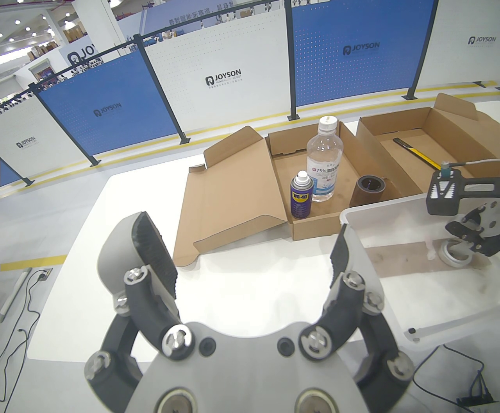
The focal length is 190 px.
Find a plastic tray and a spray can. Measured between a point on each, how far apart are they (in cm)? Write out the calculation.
Plastic tray: at (414, 287), depth ≈ 29.5 cm
Spray can: at (301, 187), depth ≈ 35.3 cm
Gap across the image ≈ 24.7 cm
Depth gap = 35.3 - 29.5 = 5.8 cm
Distance = √(gap across the image² + depth gap²) = √(24.7² + 5.8²) = 25.4 cm
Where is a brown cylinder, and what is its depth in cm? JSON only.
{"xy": [368, 189], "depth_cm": 37.4}
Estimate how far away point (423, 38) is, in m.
1.69
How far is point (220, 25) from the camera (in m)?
1.72
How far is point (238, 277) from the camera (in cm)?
37.0
